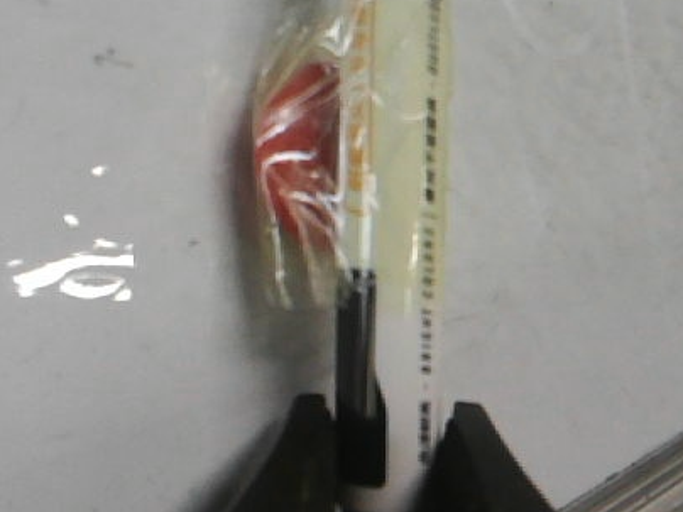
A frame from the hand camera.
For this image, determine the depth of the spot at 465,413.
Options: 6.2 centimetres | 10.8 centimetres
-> 10.8 centimetres
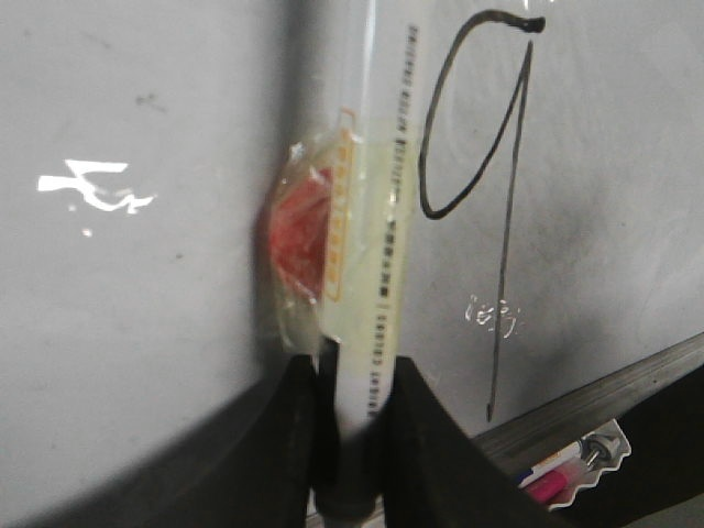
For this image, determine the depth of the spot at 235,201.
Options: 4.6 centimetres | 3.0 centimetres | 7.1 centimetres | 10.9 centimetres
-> 10.9 centimetres
